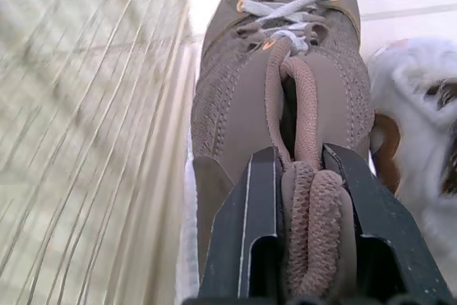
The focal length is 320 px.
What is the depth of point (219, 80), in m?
0.12
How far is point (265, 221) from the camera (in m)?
0.06
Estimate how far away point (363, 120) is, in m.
0.12
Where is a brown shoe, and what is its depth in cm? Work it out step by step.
Location: (283, 83)
Edge pixels: (192, 109), (369, 129)
Apparent span = sqrt((369 - 192)^2 + (129 - 109)^2) = 178 px
Real span: about 6.5 cm
Distance from the camera = focal length * real span / apparent span = 320 * 6.5 / 178 = 11.7 cm
